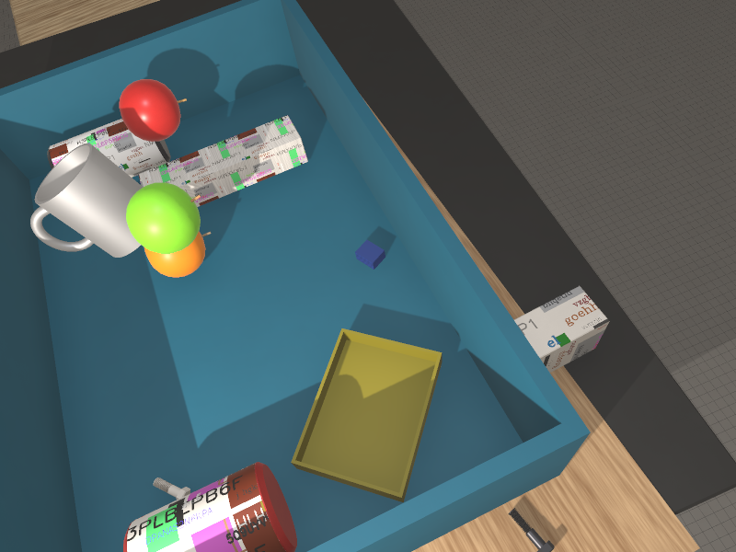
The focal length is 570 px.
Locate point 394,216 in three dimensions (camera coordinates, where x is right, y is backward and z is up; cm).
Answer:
(2.7, -58.9, 6.1)

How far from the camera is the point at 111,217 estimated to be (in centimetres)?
54.6

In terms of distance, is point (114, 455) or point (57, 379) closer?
point (114, 455)

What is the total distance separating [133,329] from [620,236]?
1.126 m

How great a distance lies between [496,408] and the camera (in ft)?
1.647

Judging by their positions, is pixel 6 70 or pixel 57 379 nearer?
pixel 57 379

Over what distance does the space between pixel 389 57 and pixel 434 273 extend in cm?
38.6

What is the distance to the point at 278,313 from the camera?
0.579m

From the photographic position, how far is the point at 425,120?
0.704 meters

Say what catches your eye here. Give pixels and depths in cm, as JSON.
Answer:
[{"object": "bolt", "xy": [532, 533], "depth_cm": 44.0}, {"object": "tray", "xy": [369, 414], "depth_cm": 50.9}, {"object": "box", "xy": [233, 162], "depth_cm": 64.3}, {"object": "block", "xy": [370, 254], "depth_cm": 58.8}]

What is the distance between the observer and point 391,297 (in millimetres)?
573

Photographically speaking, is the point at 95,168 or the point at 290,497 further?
the point at 95,168

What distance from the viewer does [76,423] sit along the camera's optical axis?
21.31 inches

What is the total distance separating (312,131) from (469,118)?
0.195 meters

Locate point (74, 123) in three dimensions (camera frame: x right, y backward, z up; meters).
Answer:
(-0.356, -0.693, 0.185)

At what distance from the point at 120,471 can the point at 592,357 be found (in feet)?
1.439

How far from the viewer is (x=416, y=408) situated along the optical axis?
0.507m

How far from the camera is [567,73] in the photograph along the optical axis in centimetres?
164.1
